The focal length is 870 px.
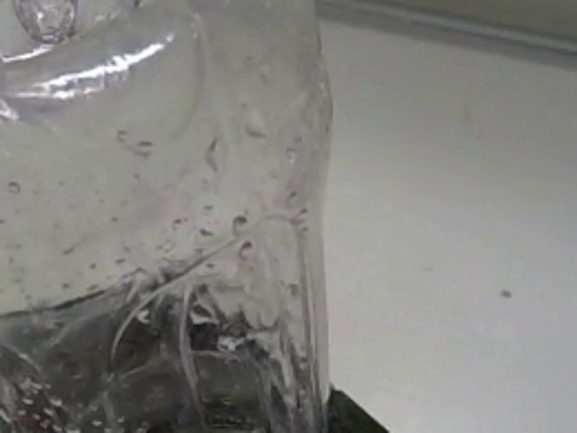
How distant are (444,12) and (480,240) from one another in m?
0.230

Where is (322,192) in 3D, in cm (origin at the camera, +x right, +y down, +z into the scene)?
(2.5, -1.7, 67.1)

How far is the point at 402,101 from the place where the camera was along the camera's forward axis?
72.5cm

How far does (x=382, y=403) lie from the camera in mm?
581

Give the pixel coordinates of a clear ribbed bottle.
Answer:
(105, 325)

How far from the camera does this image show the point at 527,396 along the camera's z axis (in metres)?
0.586

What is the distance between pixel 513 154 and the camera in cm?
69.5

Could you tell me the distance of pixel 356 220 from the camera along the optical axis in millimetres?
662

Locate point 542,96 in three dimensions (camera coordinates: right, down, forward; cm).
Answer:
(19.9, -9.3, 72.8)

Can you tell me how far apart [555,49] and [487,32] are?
57 millimetres

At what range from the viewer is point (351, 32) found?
2.518ft

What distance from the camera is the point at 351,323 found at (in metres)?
0.615

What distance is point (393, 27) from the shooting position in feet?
2.526
